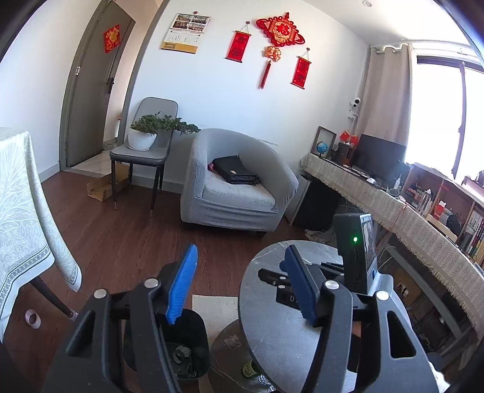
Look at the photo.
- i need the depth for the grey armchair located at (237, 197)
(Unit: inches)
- Roughly 43.5 in.
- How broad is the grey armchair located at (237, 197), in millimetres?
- Roughly 672 mm.
